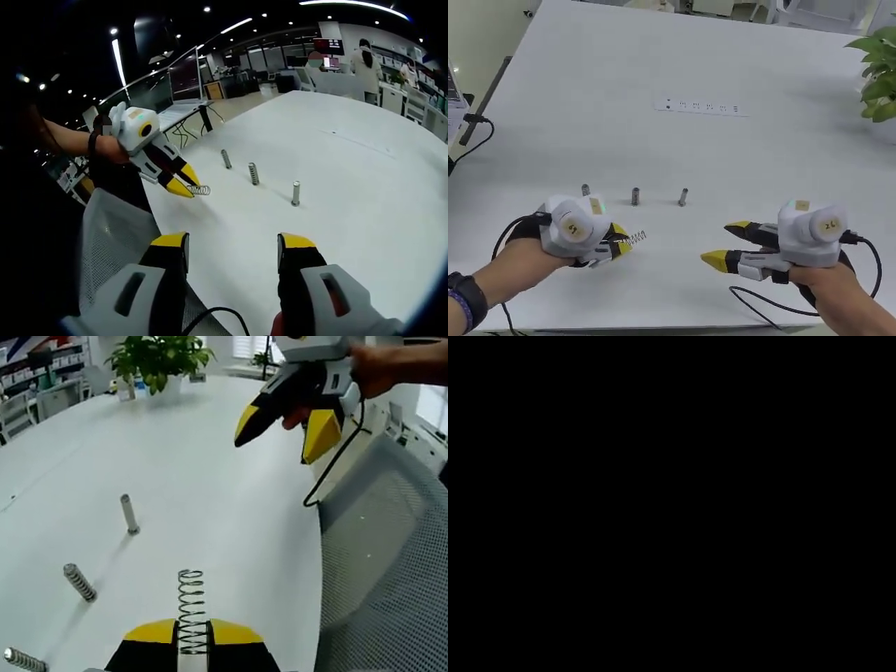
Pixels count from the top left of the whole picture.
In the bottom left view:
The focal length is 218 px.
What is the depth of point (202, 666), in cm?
16.5
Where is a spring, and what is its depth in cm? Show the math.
Pixel: (193, 604)
Opposite edges: (178, 612), (205, 612)
Span in pixels = 205 - 178 = 27 px
Actual span ≈ 2.7 cm
Distance = focal length · actual span / span in pixels = 218 · 2.7 / 27 = 21.8 cm
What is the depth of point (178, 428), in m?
0.564
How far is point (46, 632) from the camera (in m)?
0.175
